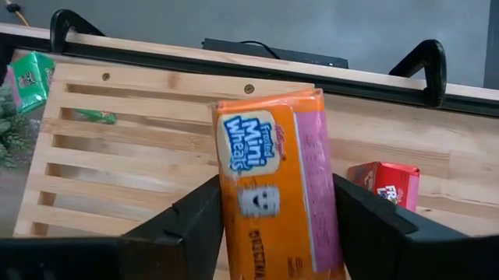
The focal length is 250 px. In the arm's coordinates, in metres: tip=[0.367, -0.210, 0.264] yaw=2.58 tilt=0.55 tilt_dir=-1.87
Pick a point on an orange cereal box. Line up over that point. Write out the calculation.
Orange cereal box: pixel (274, 194)
Spot straight below the gripper: (278, 183)
Gap right in the picture ≈ 0.000 m
Gap up in the picture ≈ -0.004 m
Picture right, in the arm's axes = (cos(yaw), sin(yaw)) = (cos(2.58), sin(2.58)) = (-0.846, 0.533)
Picture up, in the arm's axes = (-sin(yaw), cos(yaw)) = (-0.533, -0.846)
Move = gap right × picture right + gap up × picture up = 0.000 × (-0.846, 0.533) + (-0.004) × (-0.533, -0.846) = (0.002, 0.003) m
New position = tip + move = (0.367, -0.210) + (0.002, 0.003) = (0.369, -0.207) m
Length of the move = √(0.002² + 0.003²) = 0.004 m
Lined up before moving (within 0.02 m)? 0.004 < 0.02, so yes
